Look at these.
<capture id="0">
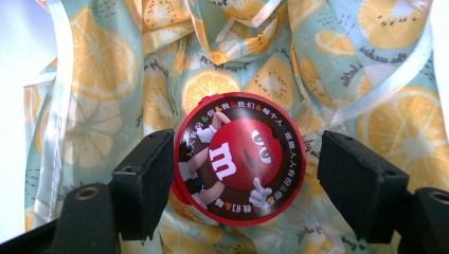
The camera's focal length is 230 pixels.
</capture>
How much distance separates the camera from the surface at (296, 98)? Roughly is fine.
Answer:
approx. 18 centimeters
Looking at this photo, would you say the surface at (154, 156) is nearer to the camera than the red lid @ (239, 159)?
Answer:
yes
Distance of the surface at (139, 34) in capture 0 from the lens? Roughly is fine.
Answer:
approx. 15 centimeters
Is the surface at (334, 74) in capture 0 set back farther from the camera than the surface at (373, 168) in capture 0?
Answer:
yes
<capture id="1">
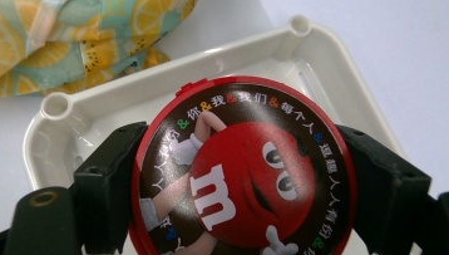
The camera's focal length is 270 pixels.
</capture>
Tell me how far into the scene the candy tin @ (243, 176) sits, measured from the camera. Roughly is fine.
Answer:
approx. 8 centimeters
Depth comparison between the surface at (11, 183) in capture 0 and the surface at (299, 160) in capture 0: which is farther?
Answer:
the surface at (11, 183) in capture 0
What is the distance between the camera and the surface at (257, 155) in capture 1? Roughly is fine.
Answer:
approx. 8 centimeters
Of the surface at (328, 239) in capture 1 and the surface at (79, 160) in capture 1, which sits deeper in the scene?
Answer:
the surface at (79, 160) in capture 1
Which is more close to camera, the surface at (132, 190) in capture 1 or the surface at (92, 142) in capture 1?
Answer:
the surface at (132, 190) in capture 1
